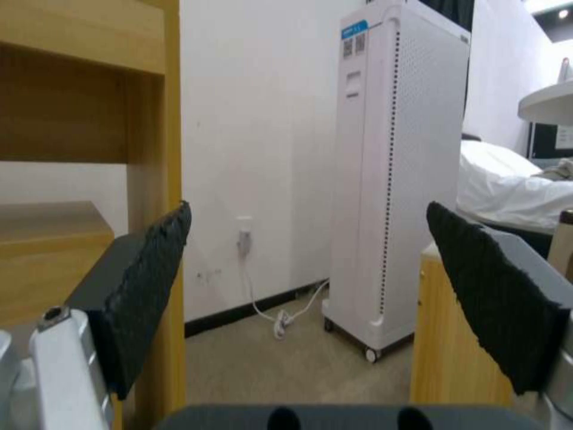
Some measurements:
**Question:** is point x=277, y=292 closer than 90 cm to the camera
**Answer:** nope

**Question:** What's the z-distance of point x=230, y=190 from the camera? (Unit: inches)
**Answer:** approx. 54.6 in

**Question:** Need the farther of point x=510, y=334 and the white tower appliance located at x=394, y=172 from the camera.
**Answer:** the white tower appliance located at x=394, y=172

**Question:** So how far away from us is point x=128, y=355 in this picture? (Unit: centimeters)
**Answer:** approx. 7.6 cm

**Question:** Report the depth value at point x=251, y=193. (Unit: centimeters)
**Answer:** approx. 145.7 cm

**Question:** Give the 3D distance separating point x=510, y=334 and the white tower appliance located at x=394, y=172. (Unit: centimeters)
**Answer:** approx. 106.6 cm

